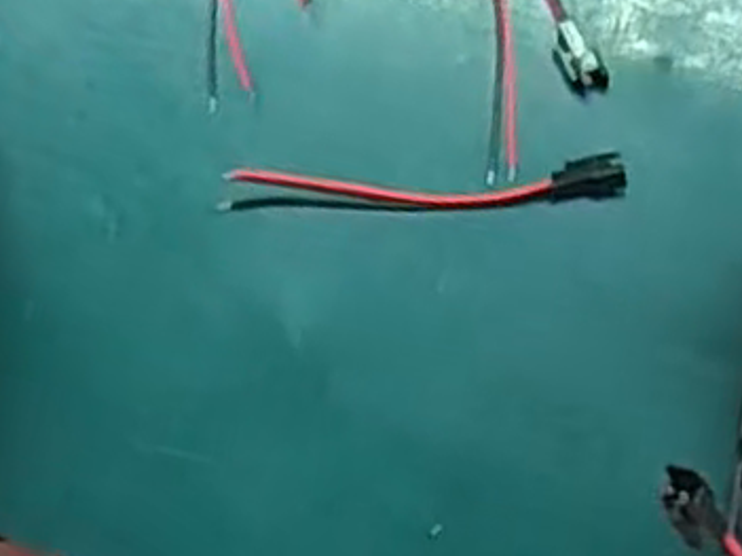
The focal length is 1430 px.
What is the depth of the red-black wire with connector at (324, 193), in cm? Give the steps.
Endpoints: (233, 198), (627, 180)
True span ≈ 9.9 cm
Span in the image = sqrt((627 - 233)^2 + (198 - 180)^2) = 394 px
Depth = focal length * true span / span in the image = 1430 * 9.9 / 394 = 35.9 cm
